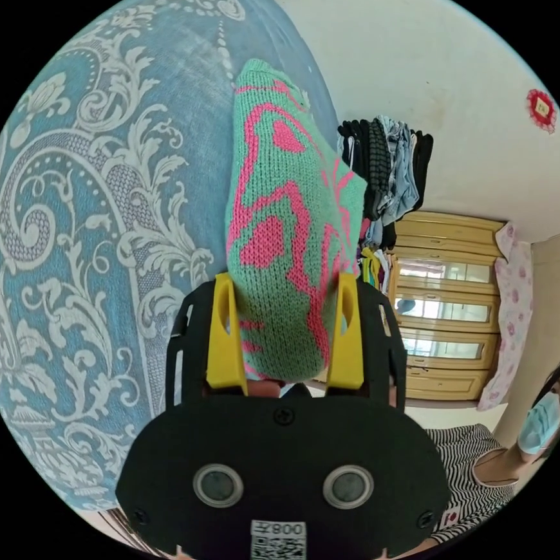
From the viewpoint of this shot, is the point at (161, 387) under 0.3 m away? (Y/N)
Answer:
Y.
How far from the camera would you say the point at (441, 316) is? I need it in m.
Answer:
Approx. 1.707 m.
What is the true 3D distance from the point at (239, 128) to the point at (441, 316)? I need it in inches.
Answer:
Approx. 105.3 in.
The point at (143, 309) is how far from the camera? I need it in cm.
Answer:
Approx. 14.4 cm.
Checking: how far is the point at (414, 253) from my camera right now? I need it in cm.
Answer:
Approx. 185.5 cm.
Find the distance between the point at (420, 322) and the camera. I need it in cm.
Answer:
Approx. 187.0 cm.
